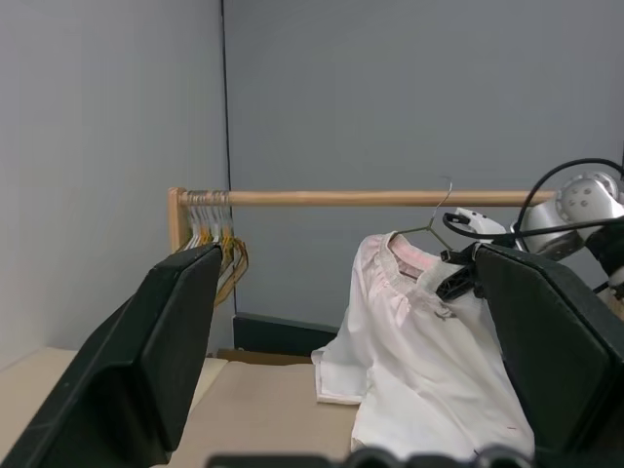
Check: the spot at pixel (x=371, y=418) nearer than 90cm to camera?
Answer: Yes.
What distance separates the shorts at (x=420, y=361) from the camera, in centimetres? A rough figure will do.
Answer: The depth is 53cm.
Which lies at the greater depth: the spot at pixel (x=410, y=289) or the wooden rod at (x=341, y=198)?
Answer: That would be the wooden rod at (x=341, y=198).
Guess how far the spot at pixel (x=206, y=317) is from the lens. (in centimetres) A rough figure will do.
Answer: It's 9cm away.
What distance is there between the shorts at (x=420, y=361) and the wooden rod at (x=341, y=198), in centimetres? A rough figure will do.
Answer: Looks like 29cm.
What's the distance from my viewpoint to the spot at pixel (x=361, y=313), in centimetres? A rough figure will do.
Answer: About 60cm.
